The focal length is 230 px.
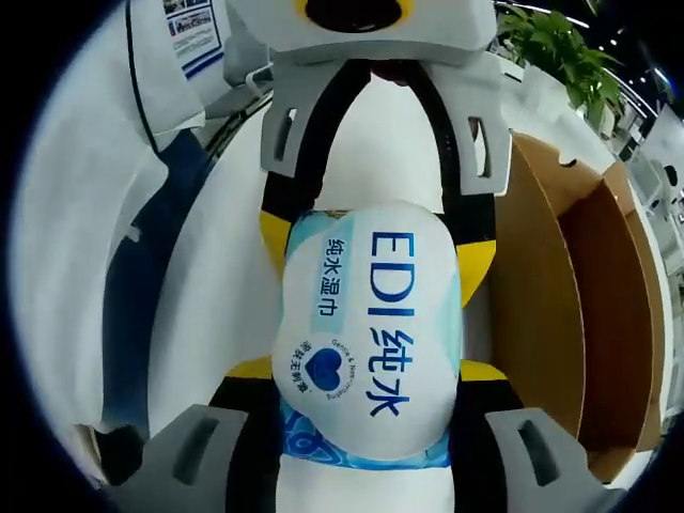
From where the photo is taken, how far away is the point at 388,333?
0.236 feet

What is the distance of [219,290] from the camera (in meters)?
0.167

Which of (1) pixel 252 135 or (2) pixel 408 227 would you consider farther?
(1) pixel 252 135

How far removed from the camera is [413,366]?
0.067 meters

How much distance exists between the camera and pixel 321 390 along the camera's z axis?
0.066m

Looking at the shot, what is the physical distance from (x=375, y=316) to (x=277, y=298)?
0.112 meters

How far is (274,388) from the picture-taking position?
72mm

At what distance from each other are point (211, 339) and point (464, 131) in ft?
0.695

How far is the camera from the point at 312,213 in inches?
3.85

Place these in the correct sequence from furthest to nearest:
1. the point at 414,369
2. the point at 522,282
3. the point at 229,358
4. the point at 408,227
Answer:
1. the point at 229,358
2. the point at 522,282
3. the point at 408,227
4. the point at 414,369

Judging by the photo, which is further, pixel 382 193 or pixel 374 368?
pixel 382 193

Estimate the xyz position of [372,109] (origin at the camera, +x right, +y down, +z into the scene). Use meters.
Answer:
(0.023, -0.222, 0.276)

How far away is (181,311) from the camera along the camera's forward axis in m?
0.158

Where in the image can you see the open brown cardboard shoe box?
(576,310)

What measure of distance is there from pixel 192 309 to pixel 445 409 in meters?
0.202

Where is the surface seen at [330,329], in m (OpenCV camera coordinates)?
(-0.009, 0.024, 0.075)

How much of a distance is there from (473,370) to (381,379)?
0.045 m

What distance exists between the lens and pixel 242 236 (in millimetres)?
188
